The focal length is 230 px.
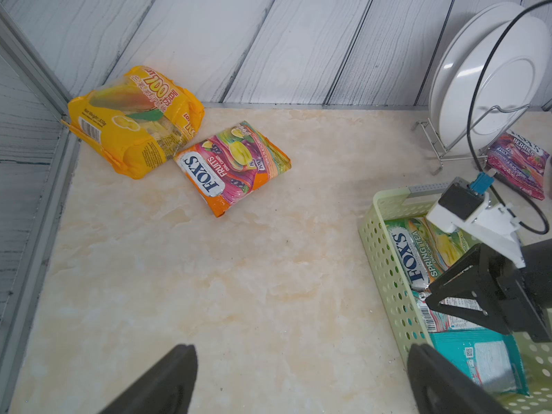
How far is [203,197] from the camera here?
38.9 centimetres

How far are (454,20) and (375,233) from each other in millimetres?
415

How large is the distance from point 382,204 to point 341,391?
23.6 centimetres

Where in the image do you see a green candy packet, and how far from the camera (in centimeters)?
(422, 250), 34.0 centimeters

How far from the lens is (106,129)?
1.176 ft

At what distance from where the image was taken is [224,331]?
0.30m

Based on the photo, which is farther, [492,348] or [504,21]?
[504,21]

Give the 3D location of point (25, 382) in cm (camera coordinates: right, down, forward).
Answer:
(-27.1, 17.8, 26.7)

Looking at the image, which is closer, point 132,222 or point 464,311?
point 464,311

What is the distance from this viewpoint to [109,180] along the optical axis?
392mm

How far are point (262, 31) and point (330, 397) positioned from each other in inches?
20.75

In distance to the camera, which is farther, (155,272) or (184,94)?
(184,94)

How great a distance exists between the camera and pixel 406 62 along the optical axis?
476 millimetres

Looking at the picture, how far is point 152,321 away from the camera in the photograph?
0.987 feet

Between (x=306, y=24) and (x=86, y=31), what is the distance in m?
0.34

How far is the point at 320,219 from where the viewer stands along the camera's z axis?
1.262 feet

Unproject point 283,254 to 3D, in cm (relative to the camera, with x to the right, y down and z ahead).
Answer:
(1.4, 7.0, 35.2)

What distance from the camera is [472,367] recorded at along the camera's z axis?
0.27 m
